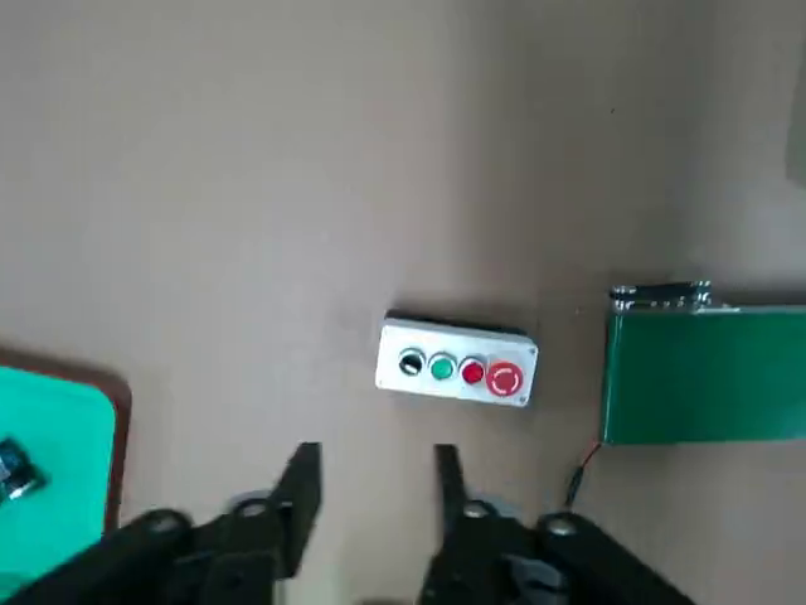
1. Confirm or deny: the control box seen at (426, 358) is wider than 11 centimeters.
No.
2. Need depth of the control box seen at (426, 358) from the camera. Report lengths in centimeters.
Roughly 52.4 centimeters.
